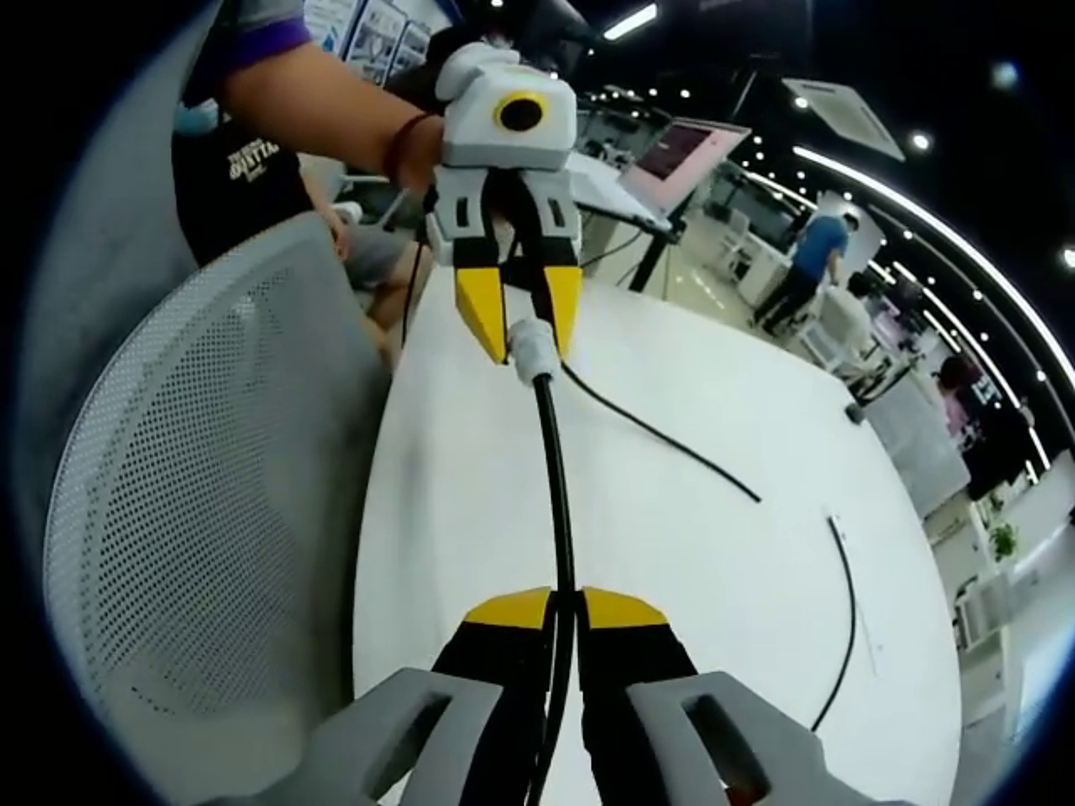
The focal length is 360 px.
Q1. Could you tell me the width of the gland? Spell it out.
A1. two centimetres

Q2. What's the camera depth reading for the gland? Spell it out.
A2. fifteen centimetres

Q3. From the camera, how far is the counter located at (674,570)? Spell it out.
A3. twenty-eight centimetres

